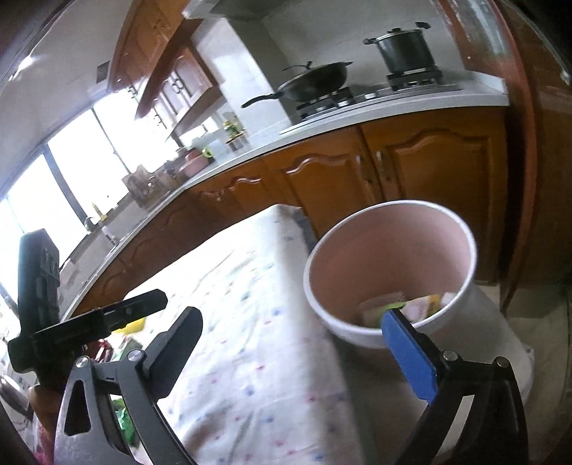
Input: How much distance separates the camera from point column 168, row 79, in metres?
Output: Approximately 1.061 metres.
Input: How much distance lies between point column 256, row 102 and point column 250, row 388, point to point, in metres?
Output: Approximately 1.233 metres.
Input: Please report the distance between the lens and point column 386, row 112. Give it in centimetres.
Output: Approximately 47.1 centimetres.
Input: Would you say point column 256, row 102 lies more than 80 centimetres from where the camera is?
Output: Yes.
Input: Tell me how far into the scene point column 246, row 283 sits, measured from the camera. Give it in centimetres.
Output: Approximately 35.0 centimetres.
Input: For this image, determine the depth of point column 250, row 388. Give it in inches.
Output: Approximately 7.8 inches.
